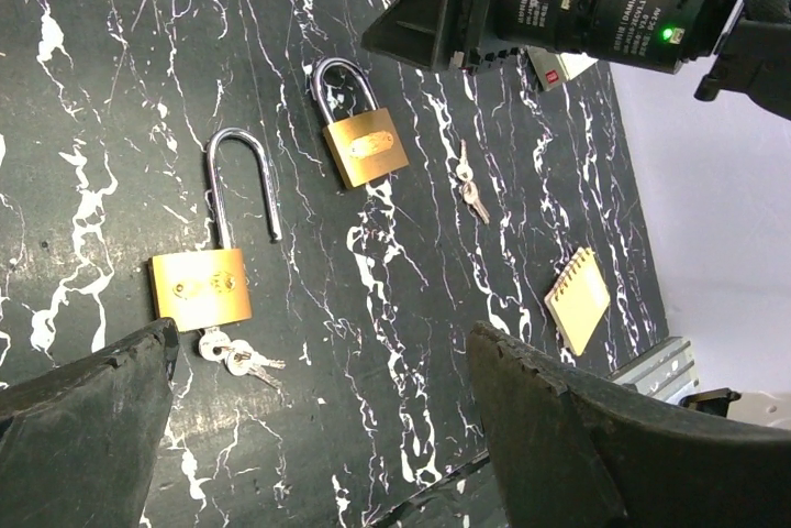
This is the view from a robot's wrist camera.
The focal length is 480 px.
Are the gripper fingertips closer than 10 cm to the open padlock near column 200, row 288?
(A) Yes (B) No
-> B
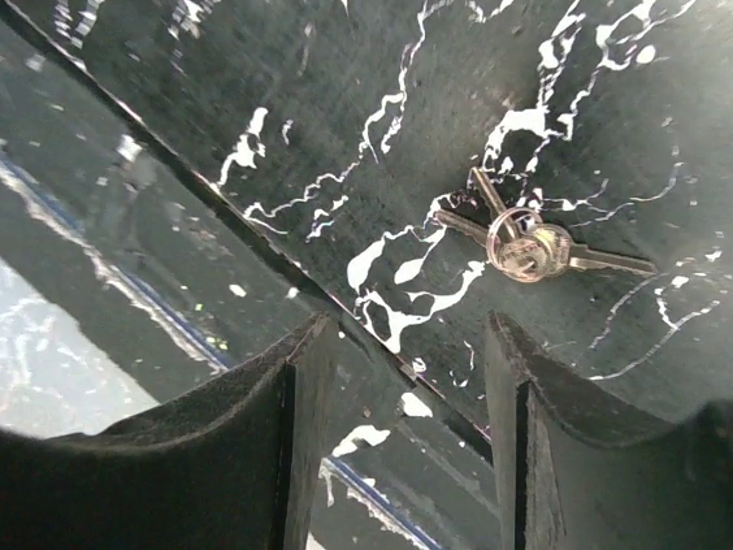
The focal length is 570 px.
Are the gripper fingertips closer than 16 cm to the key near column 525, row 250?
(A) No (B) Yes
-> B
